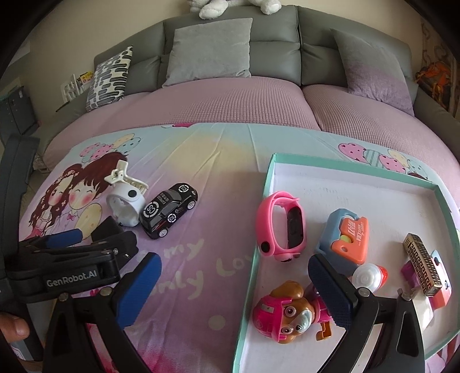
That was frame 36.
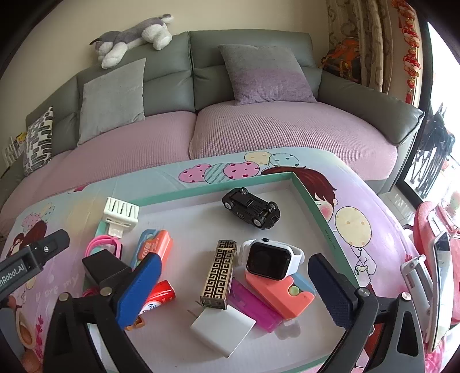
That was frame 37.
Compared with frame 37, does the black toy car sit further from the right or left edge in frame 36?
Right.
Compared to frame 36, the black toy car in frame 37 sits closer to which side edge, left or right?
Right.
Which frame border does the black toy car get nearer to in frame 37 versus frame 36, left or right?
Right.
